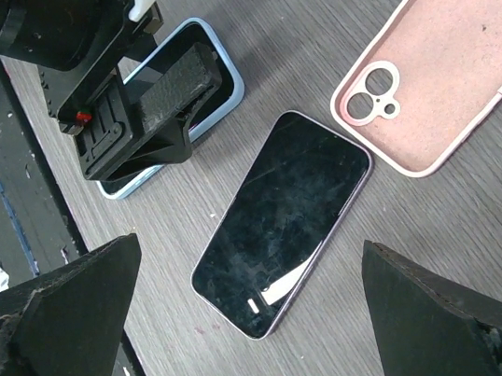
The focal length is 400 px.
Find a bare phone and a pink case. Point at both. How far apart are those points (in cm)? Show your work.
Bare phone: pixel (282, 222), depth: about 26.6 cm
Pink case: pixel (466, 66), depth: about 22.1 cm
Gap across the image: about 13.2 cm
Depth gap = 26.6 - 22.1 = 4.5 cm
Distance = sqrt(gap across the image^2 + depth gap^2) = sqrt(13.2^2 + 4.5^2) = 13.9 cm
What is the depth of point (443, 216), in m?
0.229
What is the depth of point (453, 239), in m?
0.227
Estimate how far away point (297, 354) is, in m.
0.270
